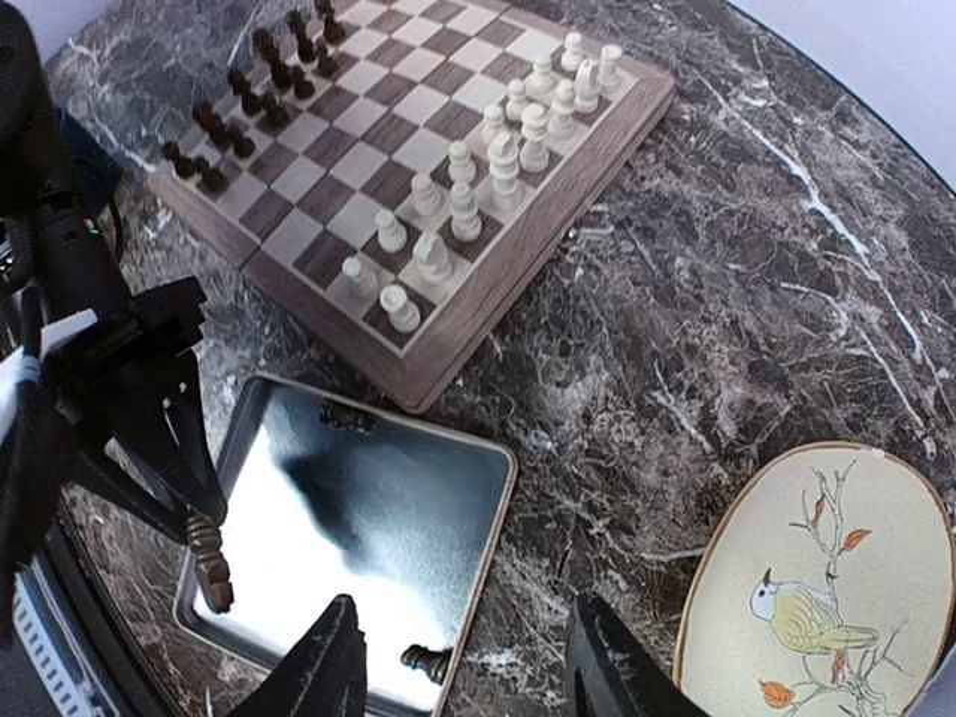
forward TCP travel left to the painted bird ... 7.7 cm.
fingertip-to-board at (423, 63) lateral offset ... 3.1 cm to the left.
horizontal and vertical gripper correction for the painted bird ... 18.9 cm to the right, 13.7 cm down.
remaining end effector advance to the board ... 32.4 cm.
